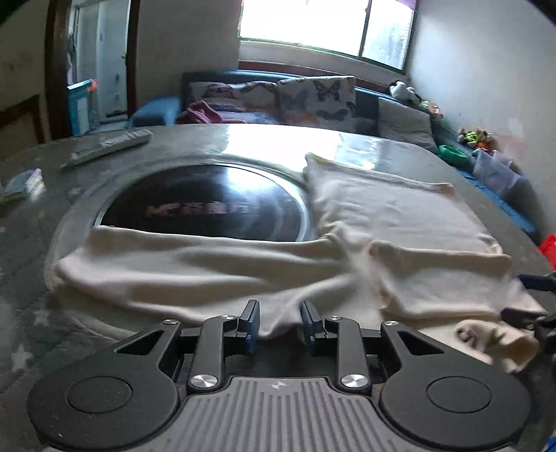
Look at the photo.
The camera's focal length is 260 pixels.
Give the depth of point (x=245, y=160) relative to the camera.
37.6 cm.
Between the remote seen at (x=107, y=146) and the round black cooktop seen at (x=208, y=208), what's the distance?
27.1 cm.
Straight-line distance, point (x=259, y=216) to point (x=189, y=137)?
27.5 cm.
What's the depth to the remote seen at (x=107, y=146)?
35.5 cm.
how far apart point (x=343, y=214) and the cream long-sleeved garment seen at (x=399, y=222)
7.4 cm.
